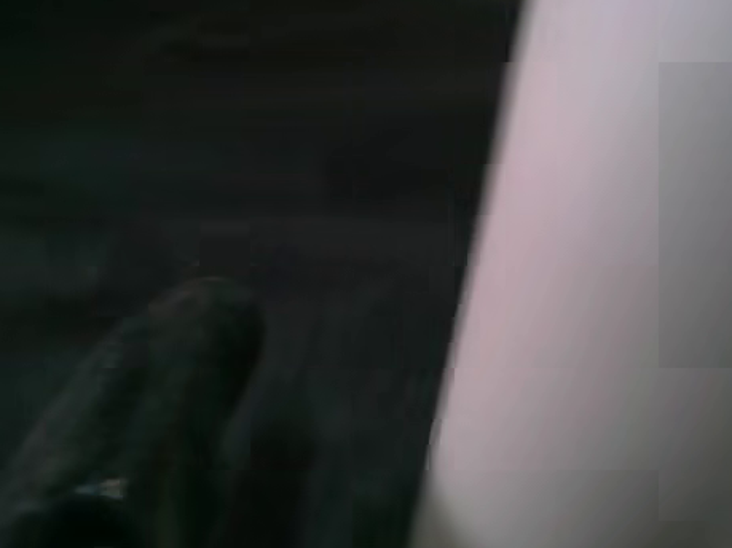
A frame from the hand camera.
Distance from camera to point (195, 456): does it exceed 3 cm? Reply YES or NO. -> YES
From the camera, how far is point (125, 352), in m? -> around 0.069 m
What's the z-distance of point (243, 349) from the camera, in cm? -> around 8.2 cm
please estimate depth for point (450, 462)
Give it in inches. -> around 2.5 in
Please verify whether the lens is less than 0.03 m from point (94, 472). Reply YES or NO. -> NO
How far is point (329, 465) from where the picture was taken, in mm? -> around 116 mm
